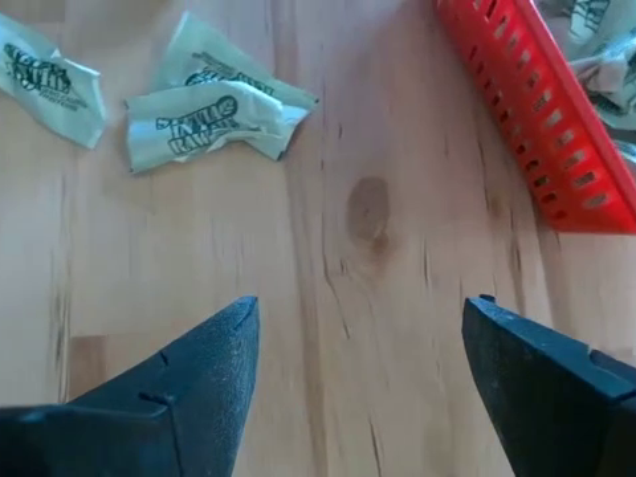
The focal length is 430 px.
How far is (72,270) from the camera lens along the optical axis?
0.16 m

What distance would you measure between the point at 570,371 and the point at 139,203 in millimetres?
149

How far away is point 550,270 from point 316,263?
0.09 m

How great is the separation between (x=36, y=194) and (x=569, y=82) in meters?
0.18

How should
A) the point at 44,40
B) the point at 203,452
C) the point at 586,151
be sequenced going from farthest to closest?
the point at 44,40
the point at 586,151
the point at 203,452

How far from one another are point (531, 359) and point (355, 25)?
15.7 centimetres

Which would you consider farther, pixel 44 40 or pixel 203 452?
pixel 44 40

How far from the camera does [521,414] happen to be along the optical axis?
0.261ft

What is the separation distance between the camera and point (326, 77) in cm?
17.8

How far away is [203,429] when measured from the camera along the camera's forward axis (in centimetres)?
7.0

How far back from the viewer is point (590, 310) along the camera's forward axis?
16.1 centimetres

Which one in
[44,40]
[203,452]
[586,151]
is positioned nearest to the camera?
[203,452]

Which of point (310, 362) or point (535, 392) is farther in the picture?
point (310, 362)

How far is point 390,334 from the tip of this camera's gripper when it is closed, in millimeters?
53

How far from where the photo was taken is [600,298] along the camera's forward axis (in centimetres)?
16.2

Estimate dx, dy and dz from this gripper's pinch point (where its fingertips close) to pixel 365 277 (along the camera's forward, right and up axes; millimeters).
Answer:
(52, 5, 4)

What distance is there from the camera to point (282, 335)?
15.6 cm

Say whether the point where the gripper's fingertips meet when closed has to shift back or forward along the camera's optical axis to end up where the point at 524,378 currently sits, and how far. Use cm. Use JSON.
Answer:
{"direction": "back", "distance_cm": 3.1}

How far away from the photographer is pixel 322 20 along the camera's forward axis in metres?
0.18

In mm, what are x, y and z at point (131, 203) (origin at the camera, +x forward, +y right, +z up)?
(164, -71, 13)

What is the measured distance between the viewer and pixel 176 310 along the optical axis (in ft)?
0.51

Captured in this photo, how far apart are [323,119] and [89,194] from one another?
0.312 ft

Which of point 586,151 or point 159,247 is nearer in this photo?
point 586,151

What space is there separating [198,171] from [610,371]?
145 millimetres

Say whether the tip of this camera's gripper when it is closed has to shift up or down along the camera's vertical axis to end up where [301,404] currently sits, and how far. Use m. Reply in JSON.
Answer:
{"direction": "down", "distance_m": 0.040}

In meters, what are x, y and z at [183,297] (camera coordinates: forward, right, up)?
(0.158, -0.049, -0.022)

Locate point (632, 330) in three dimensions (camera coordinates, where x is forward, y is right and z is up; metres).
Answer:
(0.160, 0.119, -0.035)
